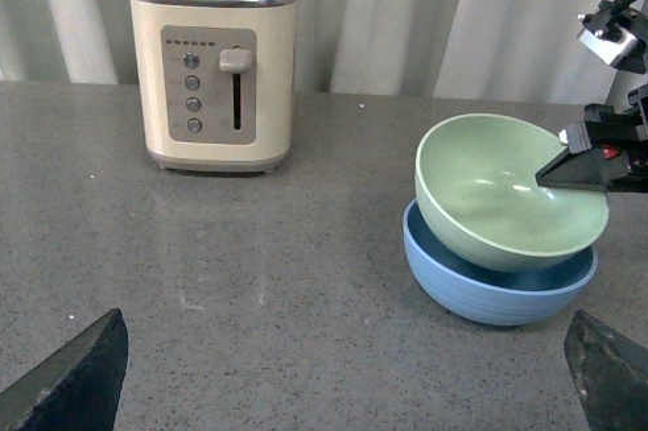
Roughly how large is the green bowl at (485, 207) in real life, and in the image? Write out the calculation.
Actual span ≈ 13.3 cm
Edges: (440, 122), (560, 261)
Span in pixels = sqrt((560 - 440)^2 + (261 - 122)^2) = 184 px
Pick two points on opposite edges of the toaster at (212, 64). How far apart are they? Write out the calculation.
Actual span ≈ 14.2 cm
Edges: (137, 64), (292, 64)
Span in pixels = 292 - 137 = 155 px
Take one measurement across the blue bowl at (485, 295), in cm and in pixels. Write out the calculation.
Actual span ≈ 11.1 cm
Edges: (405, 250), (575, 295)
Span in pixels = sqrt((575 - 405)^2 + (295 - 250)^2) = 176 px
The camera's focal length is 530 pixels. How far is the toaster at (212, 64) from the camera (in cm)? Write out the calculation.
Depth = focal length * actual span / span in pixels = 530 * 14.2 / 155 = 48.6 cm
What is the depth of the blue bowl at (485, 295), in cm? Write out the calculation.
Depth = focal length * actual span / span in pixels = 530 * 11.1 / 176 = 33.4 cm
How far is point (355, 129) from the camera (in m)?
0.676
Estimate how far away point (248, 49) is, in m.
0.462
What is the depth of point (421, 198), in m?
0.367
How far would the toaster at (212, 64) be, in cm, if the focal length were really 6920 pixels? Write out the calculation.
Depth = focal length * actual span / span in pixels = 6920 * 14.2 / 155 = 634.0 cm
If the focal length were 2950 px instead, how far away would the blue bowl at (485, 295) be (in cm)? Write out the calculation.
Depth = focal length * actual span / span in pixels = 2950 * 11.1 / 176 = 186.1 cm
